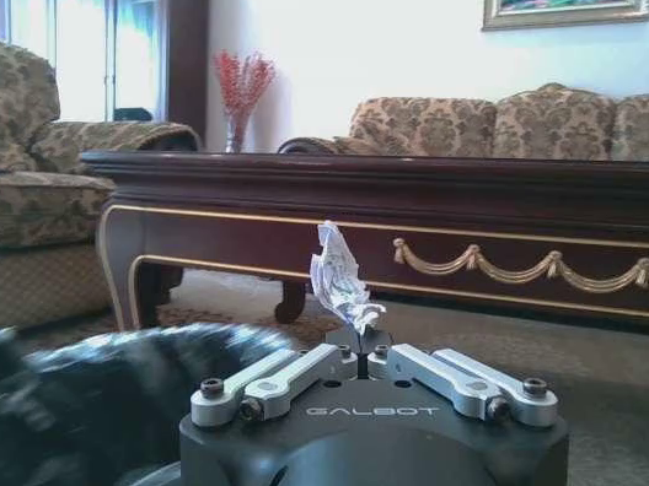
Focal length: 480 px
far object the surface at (638,80) vs the surface at (540,358): the surface at (638,80)
deeper of the surface at (166,31) and the surface at (98,324): the surface at (166,31)
range to the surface at (396,210): 0.73 m
